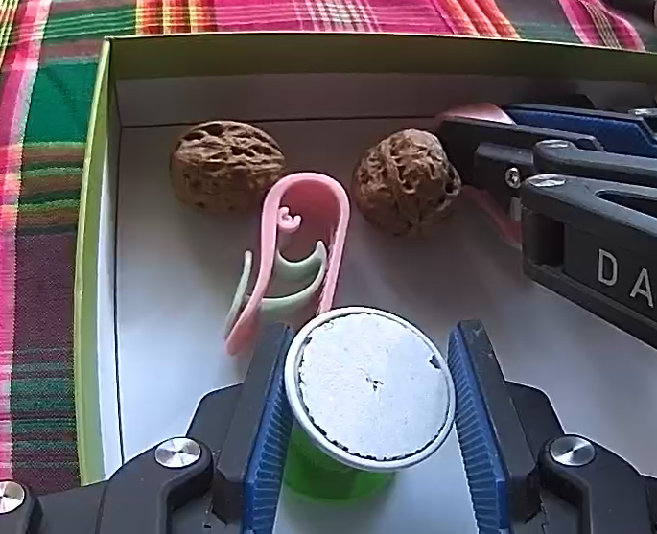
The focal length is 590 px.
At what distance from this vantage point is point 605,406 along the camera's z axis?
0.488ft

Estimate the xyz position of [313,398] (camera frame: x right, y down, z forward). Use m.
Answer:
(-0.003, 0.024, 0.106)

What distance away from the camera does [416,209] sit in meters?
0.149

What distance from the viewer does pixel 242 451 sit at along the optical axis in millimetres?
83

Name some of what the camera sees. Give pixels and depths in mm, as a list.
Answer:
- white foil lid (369,388): 109 mm
- pink clip (293,252): 145 mm

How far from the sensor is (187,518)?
0.075 m

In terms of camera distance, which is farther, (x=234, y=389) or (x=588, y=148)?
(x=588, y=148)

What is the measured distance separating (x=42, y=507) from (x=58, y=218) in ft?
0.321

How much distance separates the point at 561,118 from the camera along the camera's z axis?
0.499ft

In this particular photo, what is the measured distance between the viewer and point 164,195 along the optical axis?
0.160 meters

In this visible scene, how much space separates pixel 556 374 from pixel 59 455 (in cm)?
12.8

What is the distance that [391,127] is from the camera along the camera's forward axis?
0.608 feet

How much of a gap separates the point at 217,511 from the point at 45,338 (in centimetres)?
8.3

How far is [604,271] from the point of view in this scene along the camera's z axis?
0.086 metres

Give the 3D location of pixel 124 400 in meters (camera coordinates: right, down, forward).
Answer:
(-0.047, 0.032, 0.130)

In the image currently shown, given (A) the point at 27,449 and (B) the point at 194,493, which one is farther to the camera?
(A) the point at 27,449

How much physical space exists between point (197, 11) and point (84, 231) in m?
0.129

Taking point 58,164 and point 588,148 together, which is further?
point 58,164
